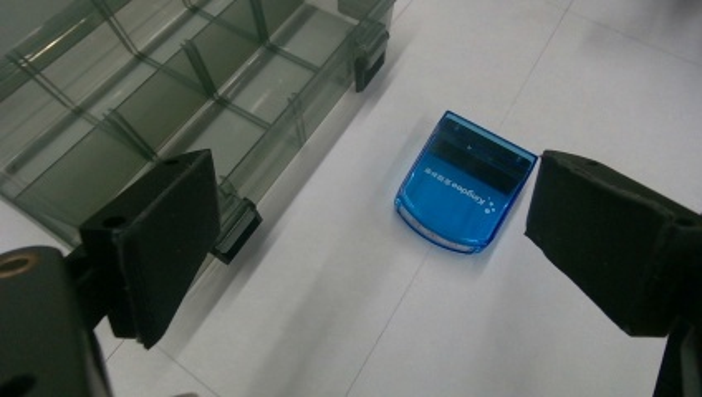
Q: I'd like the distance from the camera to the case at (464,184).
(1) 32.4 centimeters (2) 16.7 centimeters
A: (2) 16.7 centimeters
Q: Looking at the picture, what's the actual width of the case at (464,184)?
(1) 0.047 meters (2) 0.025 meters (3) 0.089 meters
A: (1) 0.047 meters
